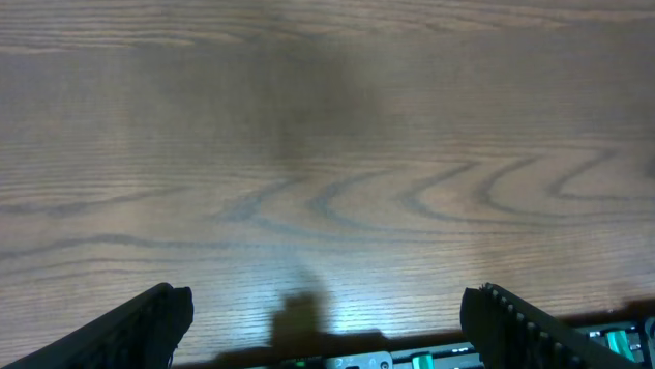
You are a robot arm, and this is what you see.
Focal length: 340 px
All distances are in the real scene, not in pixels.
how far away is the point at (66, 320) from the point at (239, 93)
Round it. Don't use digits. thirty-two centimetres
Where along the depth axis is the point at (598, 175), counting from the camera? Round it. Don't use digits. forty-three centimetres
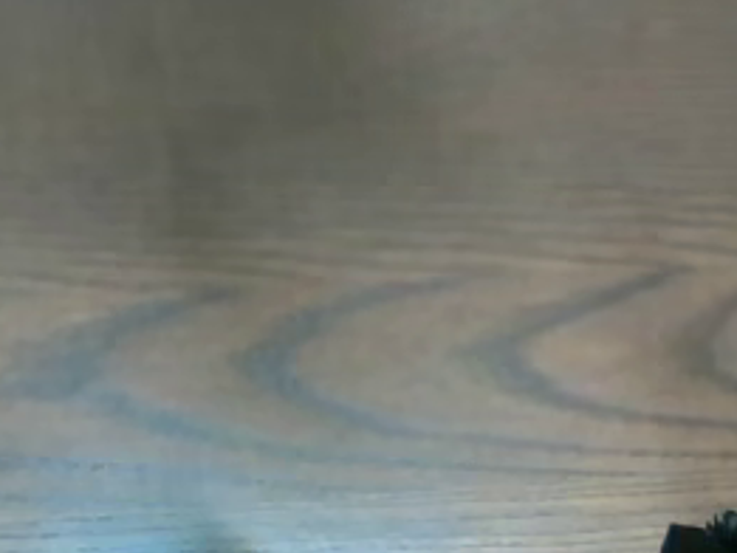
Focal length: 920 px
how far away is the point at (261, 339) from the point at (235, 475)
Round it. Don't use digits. six centimetres
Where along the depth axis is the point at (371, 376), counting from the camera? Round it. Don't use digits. forty-three centimetres
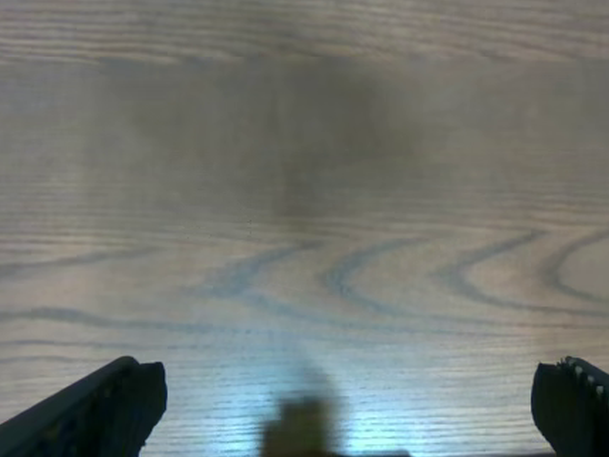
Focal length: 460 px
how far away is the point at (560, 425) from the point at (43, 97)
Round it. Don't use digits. fifty centimetres
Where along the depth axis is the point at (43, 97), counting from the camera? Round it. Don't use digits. forty-five centimetres
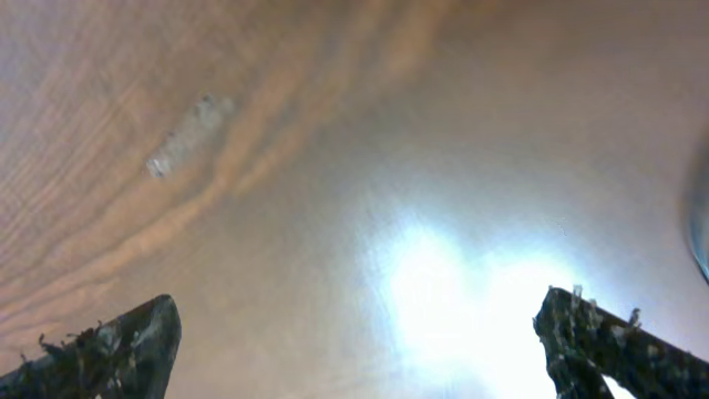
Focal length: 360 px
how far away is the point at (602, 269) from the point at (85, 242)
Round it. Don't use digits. thirty-five centimetres
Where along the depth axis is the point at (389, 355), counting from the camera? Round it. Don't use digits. twenty-four centimetres
